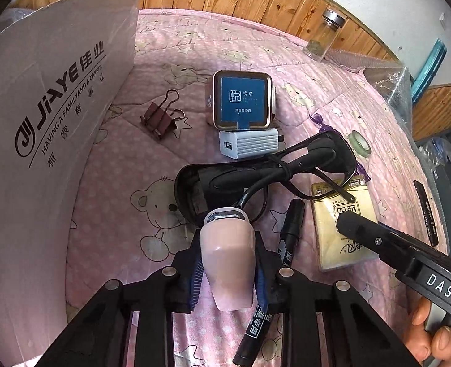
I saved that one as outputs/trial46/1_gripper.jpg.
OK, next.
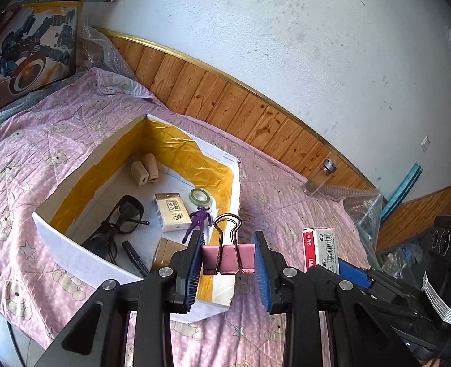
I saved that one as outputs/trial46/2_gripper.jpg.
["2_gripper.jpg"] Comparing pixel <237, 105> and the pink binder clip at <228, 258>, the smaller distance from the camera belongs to the pink binder clip at <228, 258>.
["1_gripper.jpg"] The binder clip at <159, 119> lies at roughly 154 mm from the camera.
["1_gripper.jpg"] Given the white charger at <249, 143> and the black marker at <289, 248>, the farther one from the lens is the white charger.
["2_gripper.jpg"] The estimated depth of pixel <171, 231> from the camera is 332 mm.
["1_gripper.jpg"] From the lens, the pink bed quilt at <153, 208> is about 125 mm away.
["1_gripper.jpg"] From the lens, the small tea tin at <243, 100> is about 133 mm away.
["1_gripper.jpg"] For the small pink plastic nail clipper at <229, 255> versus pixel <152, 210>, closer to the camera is the small pink plastic nail clipper at <229, 255>.
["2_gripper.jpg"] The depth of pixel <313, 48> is 541 mm.
